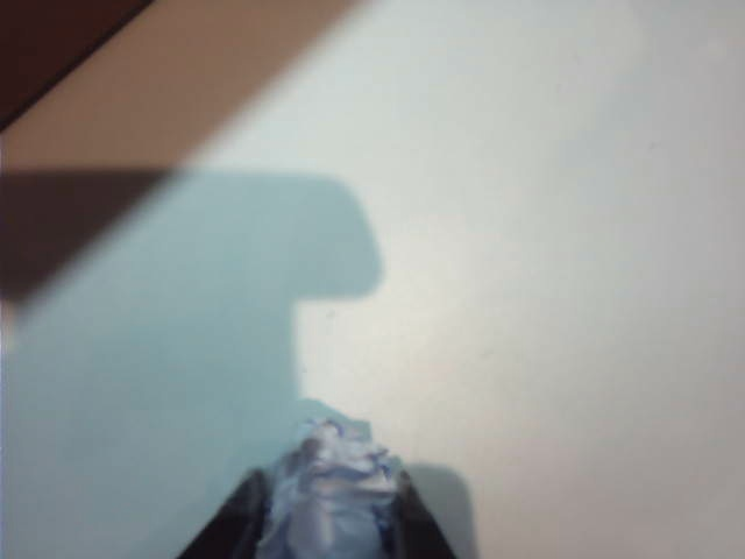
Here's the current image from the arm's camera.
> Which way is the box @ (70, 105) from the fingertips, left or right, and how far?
Measured sideways from the fingers, the position of the box @ (70, 105) is 2 in to the left.
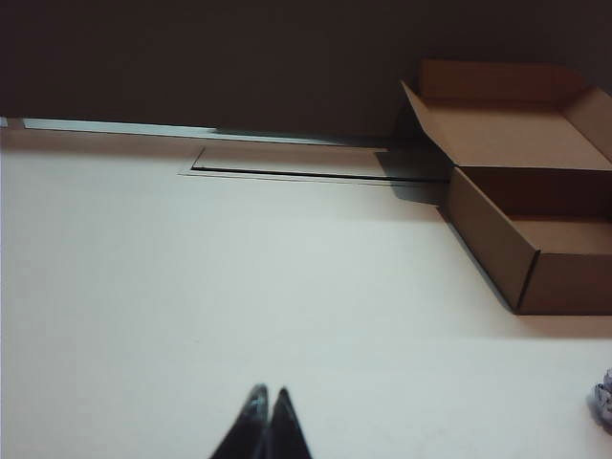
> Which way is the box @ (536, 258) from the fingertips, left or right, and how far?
Measured sideways from the fingers, the position of the box @ (536, 258) is 7 in to the right.
